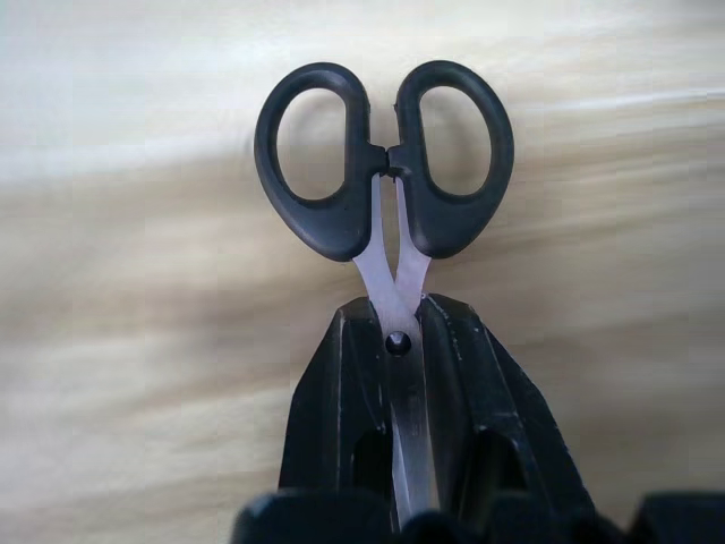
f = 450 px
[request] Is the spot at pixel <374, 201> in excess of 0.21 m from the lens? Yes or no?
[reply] no
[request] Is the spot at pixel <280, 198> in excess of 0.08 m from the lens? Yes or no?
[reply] yes
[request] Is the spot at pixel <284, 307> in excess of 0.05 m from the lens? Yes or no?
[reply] yes
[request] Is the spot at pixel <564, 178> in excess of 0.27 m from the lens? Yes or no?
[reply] no
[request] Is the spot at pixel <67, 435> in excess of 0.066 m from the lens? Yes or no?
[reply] yes
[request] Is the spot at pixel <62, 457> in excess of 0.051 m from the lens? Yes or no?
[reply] yes
